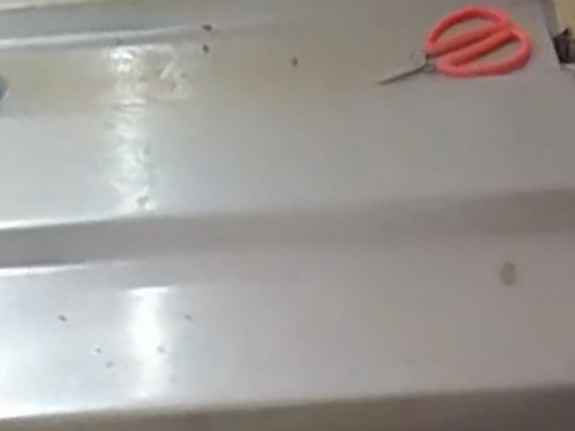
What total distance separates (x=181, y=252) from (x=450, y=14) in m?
0.341

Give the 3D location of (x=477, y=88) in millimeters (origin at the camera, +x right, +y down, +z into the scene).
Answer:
(155, -104, 700)

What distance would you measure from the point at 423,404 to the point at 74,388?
229 mm

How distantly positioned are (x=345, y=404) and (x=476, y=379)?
8.5cm

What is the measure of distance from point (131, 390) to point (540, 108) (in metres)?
0.374

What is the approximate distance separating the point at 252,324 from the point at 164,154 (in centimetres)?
16.0

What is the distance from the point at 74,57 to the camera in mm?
829

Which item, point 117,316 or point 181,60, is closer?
point 117,316

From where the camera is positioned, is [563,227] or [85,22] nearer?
[563,227]

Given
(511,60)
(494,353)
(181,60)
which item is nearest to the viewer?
(494,353)

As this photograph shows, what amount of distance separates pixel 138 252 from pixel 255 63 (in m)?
0.234

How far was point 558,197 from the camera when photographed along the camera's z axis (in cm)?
61.1

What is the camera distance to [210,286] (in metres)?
0.617

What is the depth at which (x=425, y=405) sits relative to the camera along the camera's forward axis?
0.563m

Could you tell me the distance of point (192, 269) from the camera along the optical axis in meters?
0.624

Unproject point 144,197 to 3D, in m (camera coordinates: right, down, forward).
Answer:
(-0.105, -0.014, 0.657)

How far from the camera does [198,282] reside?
61.9cm

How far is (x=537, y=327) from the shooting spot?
580 millimetres

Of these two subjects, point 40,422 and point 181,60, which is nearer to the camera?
point 40,422

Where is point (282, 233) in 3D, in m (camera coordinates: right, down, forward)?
(-0.003, 0.013, 0.629)

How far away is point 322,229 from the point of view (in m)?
0.624

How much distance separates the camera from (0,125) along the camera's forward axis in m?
0.713

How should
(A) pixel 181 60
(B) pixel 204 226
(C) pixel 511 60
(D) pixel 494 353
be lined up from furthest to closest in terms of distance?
(A) pixel 181 60 > (C) pixel 511 60 > (B) pixel 204 226 > (D) pixel 494 353
